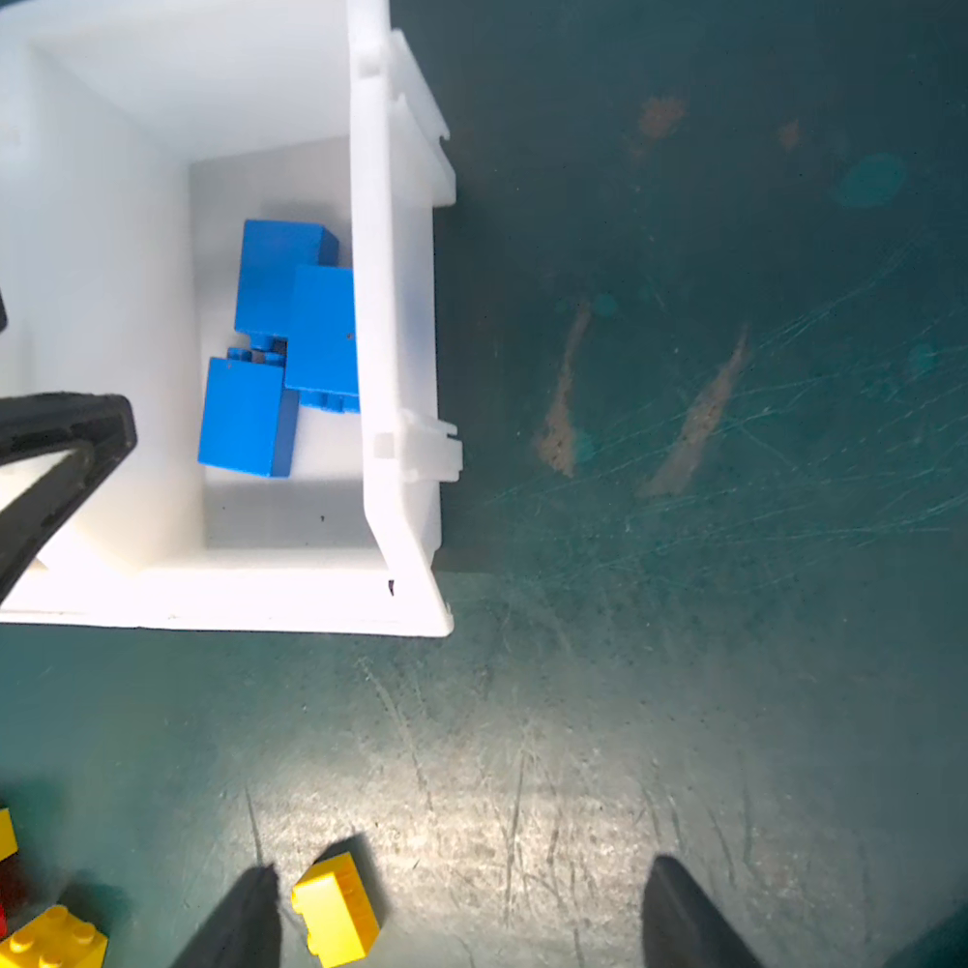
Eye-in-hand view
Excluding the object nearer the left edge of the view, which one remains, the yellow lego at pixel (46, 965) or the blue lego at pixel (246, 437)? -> the blue lego
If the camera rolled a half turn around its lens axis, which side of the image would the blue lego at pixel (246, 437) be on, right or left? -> right
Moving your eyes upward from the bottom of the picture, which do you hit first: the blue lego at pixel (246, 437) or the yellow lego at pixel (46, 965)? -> the yellow lego
